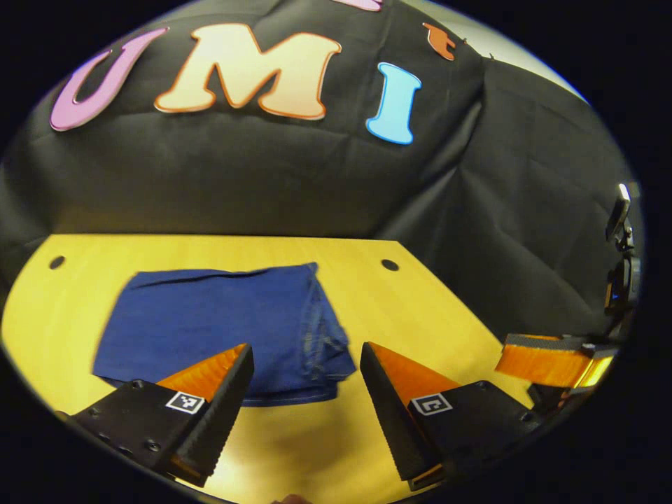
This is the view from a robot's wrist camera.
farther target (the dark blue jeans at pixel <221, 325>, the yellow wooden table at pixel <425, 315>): The yellow wooden table
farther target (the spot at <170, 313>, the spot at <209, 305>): The spot at <209, 305>
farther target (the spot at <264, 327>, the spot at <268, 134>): The spot at <268, 134>
